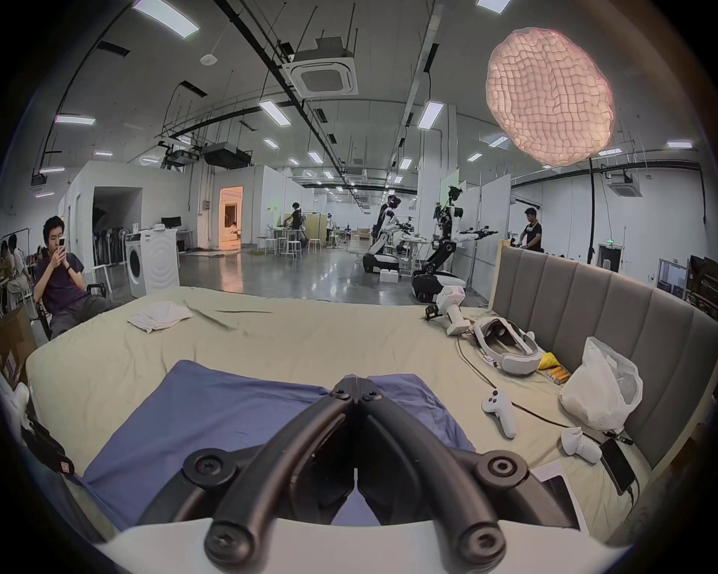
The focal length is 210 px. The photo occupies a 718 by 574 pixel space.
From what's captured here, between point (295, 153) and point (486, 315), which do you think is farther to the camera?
point (295, 153)

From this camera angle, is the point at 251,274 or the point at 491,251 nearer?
the point at 491,251

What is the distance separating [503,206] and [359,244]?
4799 mm

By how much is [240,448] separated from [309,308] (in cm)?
67.9

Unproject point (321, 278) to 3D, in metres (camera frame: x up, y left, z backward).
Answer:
(0.139, 0.614, -3.442)

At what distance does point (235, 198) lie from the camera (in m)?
6.147

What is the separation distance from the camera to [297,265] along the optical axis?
172.36 inches

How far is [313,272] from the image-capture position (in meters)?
3.887

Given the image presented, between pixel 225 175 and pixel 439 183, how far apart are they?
6968 millimetres

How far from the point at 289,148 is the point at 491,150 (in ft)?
22.450

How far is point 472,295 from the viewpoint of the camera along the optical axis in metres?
3.016

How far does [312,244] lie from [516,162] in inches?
306.48

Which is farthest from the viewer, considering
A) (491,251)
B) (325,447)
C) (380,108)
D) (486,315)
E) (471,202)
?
(380,108)

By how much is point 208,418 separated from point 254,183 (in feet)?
24.501

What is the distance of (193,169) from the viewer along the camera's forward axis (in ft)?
16.271

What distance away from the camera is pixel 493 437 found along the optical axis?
0.298 metres

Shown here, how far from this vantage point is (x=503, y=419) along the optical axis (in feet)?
1.046

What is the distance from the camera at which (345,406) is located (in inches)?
3.23

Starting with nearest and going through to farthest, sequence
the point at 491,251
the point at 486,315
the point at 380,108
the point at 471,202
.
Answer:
the point at 486,315 → the point at 491,251 → the point at 471,202 → the point at 380,108

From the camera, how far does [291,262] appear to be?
15.056 feet

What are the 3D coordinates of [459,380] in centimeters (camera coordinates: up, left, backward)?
(-24.4, -26.3, -48.6)

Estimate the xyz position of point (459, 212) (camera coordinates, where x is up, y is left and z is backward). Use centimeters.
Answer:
(88.0, -116.9, -220.7)
